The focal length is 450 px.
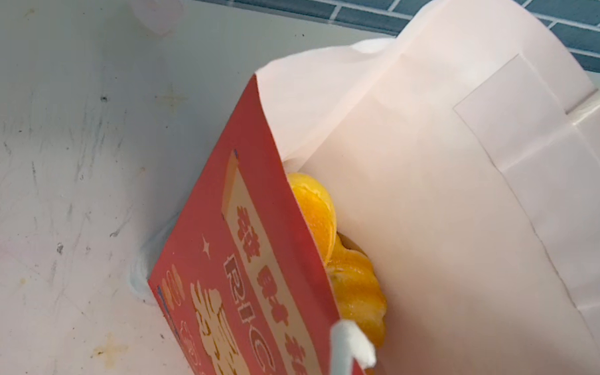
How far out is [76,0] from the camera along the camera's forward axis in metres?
0.424

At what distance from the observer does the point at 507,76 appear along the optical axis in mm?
183

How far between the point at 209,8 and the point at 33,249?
0.933 ft

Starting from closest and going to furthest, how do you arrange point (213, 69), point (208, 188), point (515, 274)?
point (208, 188)
point (515, 274)
point (213, 69)

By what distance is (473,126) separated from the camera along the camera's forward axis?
0.203m

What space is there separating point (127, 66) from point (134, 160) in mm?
93

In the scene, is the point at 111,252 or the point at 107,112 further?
the point at 107,112

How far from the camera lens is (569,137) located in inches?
7.13

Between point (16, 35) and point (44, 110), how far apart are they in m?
0.078

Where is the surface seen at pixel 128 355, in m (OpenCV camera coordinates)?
(-0.133, 0.121, 0.331)

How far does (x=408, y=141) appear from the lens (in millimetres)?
227

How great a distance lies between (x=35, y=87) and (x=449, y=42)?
35.9 cm

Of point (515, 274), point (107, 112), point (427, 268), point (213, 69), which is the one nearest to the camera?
point (515, 274)

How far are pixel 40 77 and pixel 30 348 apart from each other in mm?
219

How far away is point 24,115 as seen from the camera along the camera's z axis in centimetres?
36.9

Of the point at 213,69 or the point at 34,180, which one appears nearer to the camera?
the point at 34,180

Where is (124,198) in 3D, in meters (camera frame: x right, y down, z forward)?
(-0.153, 0.010, 0.373)

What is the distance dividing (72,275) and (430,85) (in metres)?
0.293

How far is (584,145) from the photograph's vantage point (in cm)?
17.9

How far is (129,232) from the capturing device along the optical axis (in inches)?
14.33

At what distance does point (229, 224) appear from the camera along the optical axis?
6.38 inches

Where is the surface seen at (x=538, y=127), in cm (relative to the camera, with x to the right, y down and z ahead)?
(9.4, -2.2, 18.7)
